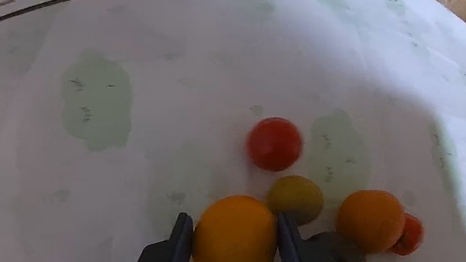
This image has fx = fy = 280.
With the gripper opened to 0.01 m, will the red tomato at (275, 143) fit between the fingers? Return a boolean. false
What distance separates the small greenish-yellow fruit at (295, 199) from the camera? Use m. roughly 0.135 m
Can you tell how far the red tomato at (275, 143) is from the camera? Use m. roughly 0.144 m
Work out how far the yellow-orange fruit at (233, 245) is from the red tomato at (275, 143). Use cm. roughly 5.8 cm
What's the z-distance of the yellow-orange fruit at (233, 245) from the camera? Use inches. roughly 4.3 in
